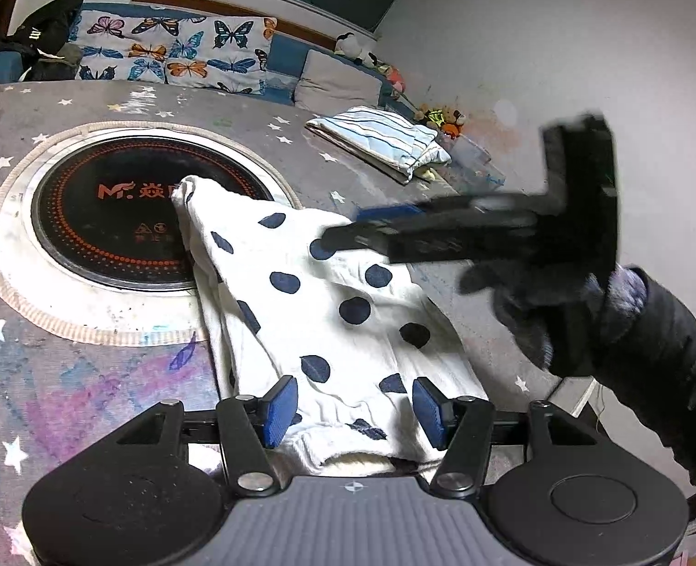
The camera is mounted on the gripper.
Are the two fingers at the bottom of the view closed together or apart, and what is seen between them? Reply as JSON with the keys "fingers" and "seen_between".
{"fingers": "apart", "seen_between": "white cloth with dark spots"}
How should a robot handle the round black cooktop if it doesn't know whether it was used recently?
Treat it as hot, and keep cloth and fingers off the surface until it is known to be cool.
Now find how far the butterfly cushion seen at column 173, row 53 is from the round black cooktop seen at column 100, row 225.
Somewhere around 177.3 cm.
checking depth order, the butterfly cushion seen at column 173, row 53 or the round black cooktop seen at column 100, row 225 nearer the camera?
the round black cooktop
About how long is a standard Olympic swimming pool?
An Olympic swimming pool is 50 metres long.
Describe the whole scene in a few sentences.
A gripper with blue-padded fingers faces a white cloth with dark spots on a grey, star-patterned table cover, while another black gripper reaches in from the right. A round black cooktop is set into the table, and a folded striped cloth lies further back. Behind the table are cushions with butterfly prints and some soft toys.
